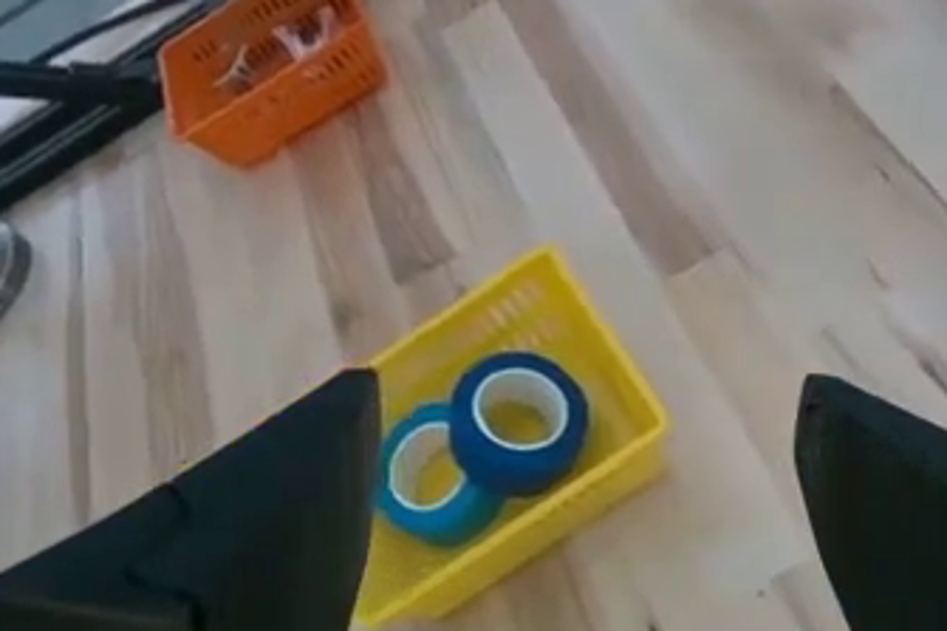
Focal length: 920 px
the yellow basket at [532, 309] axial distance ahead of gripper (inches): 12
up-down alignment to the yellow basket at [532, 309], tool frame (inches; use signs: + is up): -5
